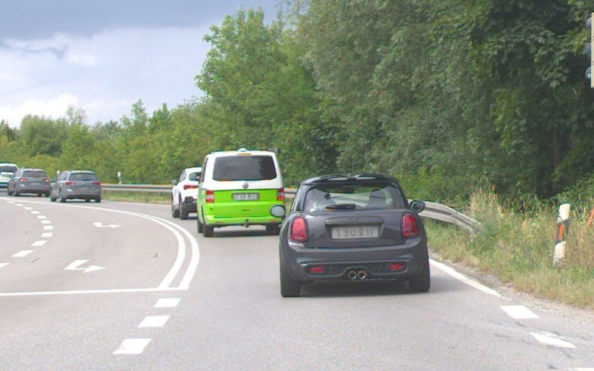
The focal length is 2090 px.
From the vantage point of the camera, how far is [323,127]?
74412mm

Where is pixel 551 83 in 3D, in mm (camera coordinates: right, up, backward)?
(4569, 1828, -37408)

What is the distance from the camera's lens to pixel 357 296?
78.6ft

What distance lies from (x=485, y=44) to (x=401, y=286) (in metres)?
18.7

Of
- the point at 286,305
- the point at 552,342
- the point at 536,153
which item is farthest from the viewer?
the point at 536,153

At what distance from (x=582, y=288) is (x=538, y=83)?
60.3ft

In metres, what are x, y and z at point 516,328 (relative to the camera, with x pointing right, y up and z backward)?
(2.01, -1.30, -18.99)

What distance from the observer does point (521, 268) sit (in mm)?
25520

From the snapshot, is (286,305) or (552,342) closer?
(552,342)

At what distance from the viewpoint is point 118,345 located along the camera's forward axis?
59.2 ft

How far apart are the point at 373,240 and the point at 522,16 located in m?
14.7

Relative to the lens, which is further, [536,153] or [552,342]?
[536,153]

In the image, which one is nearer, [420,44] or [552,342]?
[552,342]

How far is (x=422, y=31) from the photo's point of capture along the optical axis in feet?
150

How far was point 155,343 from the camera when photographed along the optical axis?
1813 centimetres

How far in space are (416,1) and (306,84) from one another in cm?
2945

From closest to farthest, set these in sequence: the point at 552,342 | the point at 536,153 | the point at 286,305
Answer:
the point at 552,342
the point at 286,305
the point at 536,153

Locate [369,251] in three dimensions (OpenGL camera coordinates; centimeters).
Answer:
(80, -73, -2319)

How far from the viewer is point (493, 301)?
22.5 metres

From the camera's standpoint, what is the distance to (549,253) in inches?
955

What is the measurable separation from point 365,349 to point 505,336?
156 centimetres

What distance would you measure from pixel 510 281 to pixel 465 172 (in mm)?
30918

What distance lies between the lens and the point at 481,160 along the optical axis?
49753 millimetres
